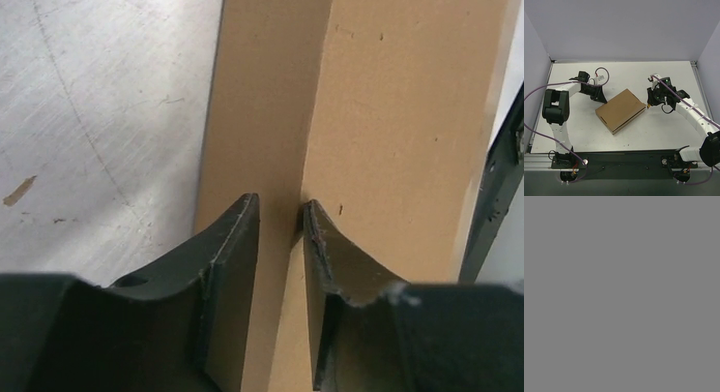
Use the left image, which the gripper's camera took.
Figure out whether the box located at (419, 93) lies left or right of the hand.

right

Would the box located at (419, 93) remain out ahead of the end effector after it moves 0.03 metres forward?

yes

